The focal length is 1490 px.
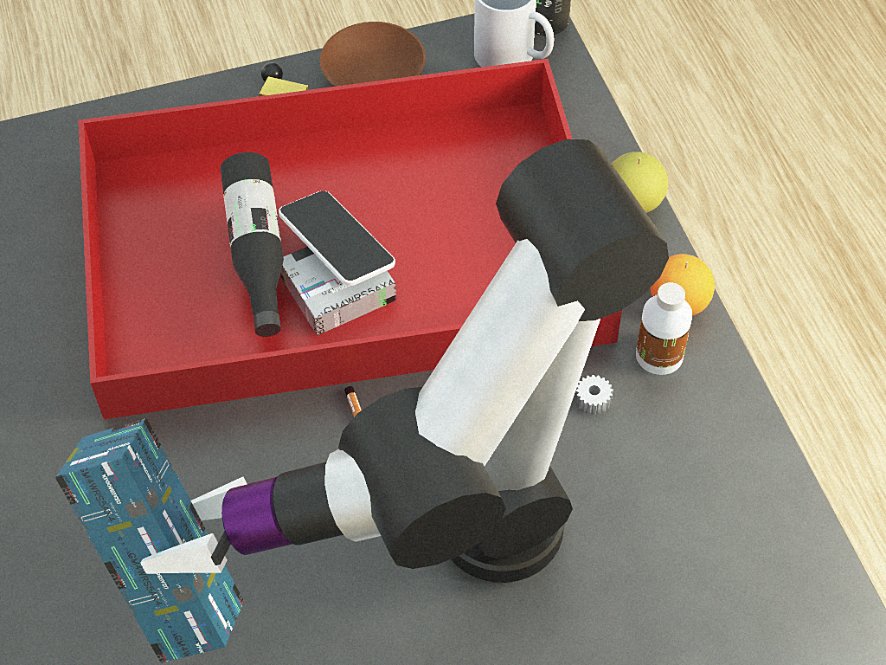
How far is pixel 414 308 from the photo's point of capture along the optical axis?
5.831 ft

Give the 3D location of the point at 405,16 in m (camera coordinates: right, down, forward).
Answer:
(-0.078, -0.656, 3.098)

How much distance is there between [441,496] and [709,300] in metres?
0.664

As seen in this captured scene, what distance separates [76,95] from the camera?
297.4 centimetres

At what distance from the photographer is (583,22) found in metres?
3.083

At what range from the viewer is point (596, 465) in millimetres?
1654

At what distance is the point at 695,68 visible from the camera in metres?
3.004

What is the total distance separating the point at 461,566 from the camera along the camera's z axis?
1.572m

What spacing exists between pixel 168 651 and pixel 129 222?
684 mm

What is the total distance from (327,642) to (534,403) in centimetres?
36.8

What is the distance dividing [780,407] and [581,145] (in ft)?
4.622

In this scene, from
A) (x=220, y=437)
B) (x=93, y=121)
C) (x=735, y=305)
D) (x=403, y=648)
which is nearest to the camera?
(x=403, y=648)

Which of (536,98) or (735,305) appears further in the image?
(735,305)

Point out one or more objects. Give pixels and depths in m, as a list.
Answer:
- box (141, 526): 1.283 m
- gear (598, 397): 1.684 m

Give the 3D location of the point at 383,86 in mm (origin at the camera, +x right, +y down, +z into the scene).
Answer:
(-76, -314, 1897)

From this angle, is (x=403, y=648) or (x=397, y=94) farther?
(x=397, y=94)

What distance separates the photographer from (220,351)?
174.3cm

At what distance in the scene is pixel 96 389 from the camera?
1644mm
